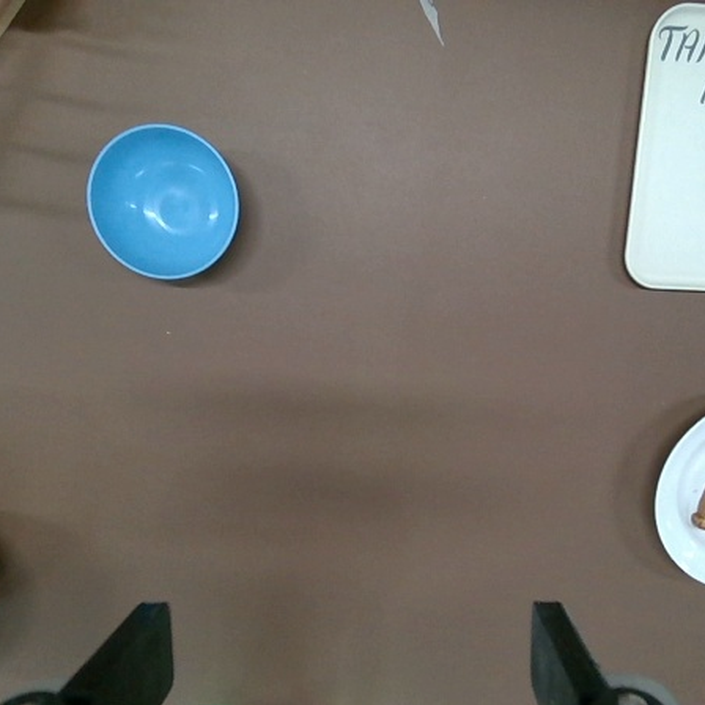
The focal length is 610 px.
the blue bowl measured width ... 134mm
